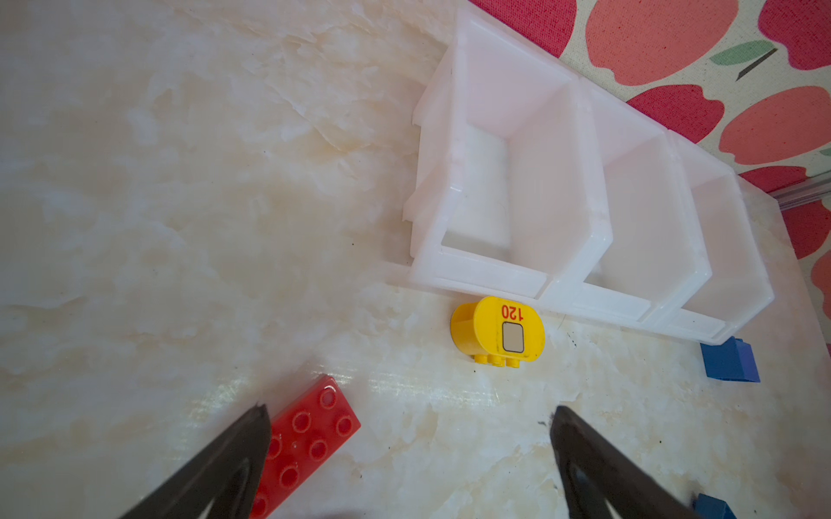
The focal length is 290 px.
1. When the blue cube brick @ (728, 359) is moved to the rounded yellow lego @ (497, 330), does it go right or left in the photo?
left
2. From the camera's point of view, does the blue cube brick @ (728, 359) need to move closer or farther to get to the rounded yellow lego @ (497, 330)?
closer
